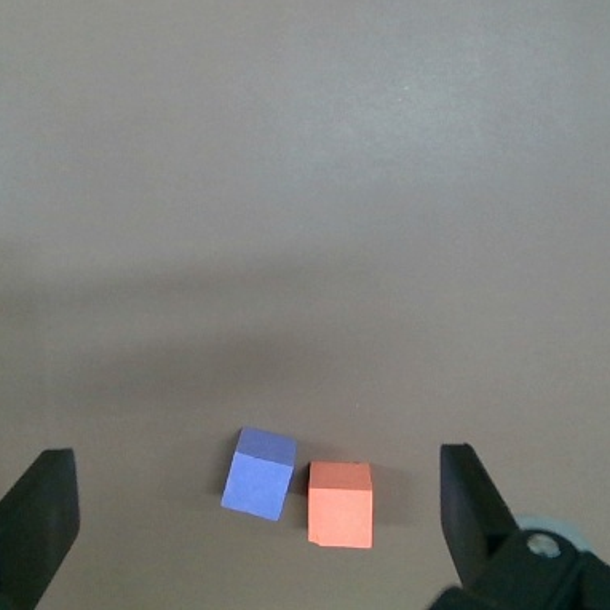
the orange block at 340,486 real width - 0.06 metres
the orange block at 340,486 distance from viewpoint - 0.61 metres
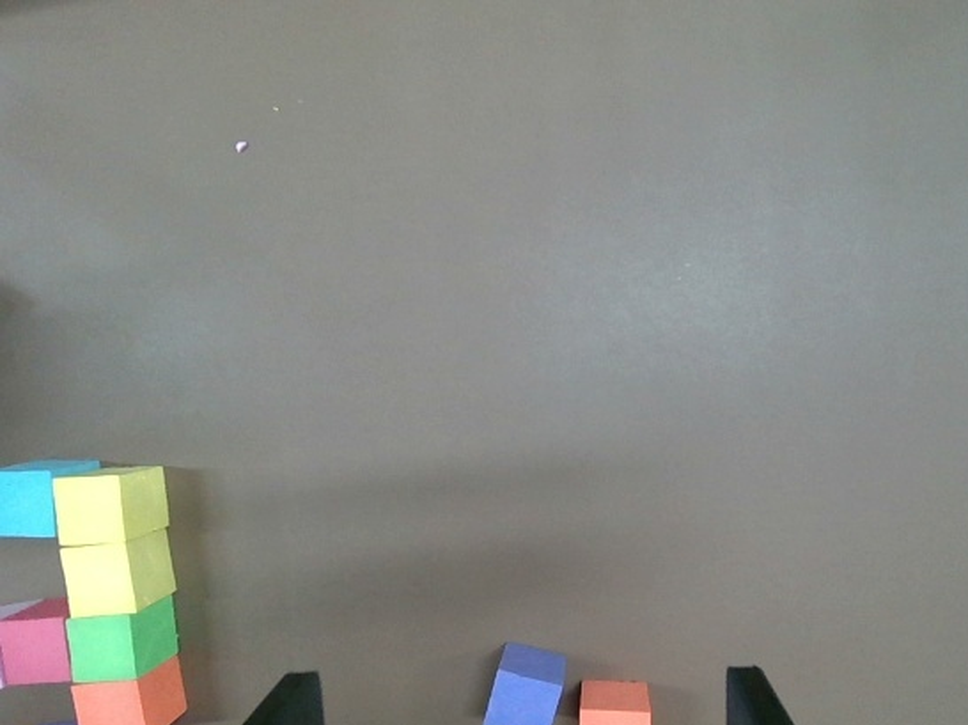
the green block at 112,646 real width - 0.06 metres
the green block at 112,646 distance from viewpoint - 0.60 metres
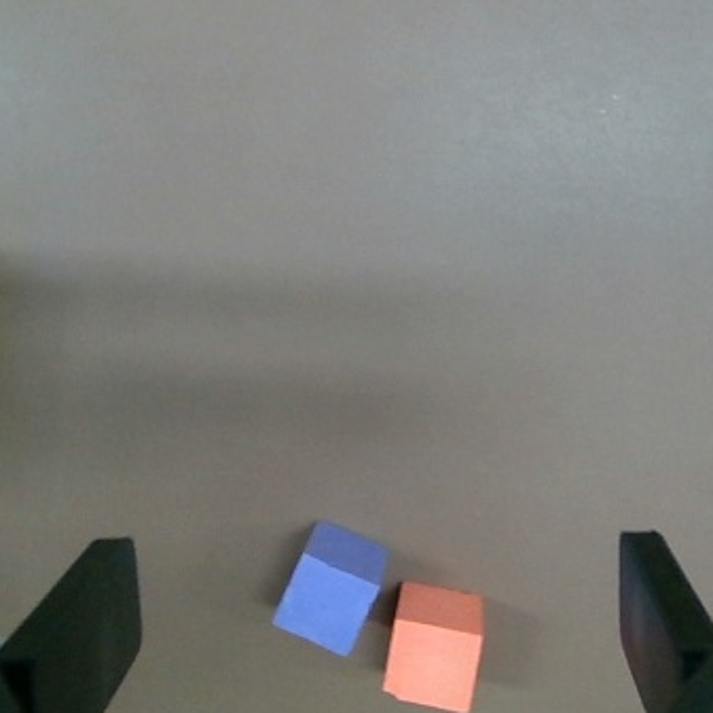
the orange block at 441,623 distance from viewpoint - 0.58 metres
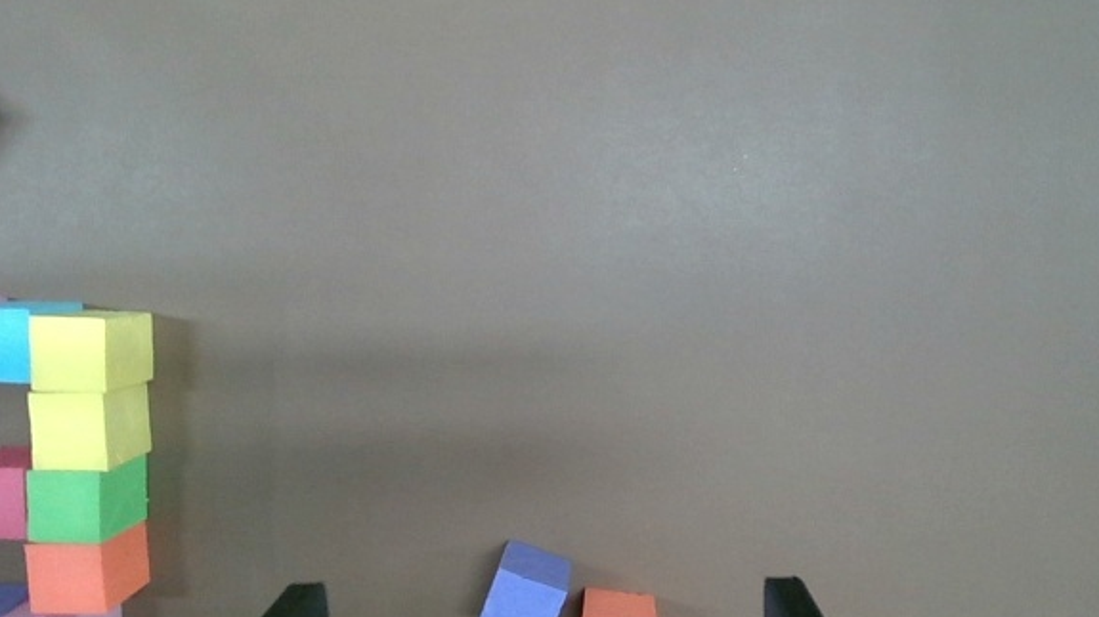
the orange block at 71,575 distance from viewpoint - 0.59 metres
